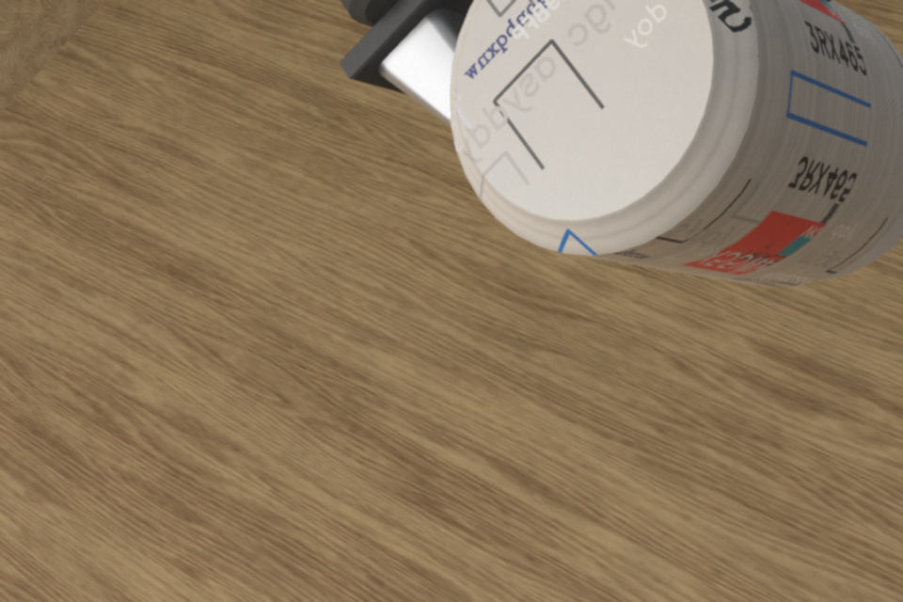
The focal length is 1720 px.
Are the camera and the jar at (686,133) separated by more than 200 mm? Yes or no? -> yes
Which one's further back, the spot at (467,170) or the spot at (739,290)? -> The spot at (739,290) is deeper.
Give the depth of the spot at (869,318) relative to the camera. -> It's about 1382 mm away.
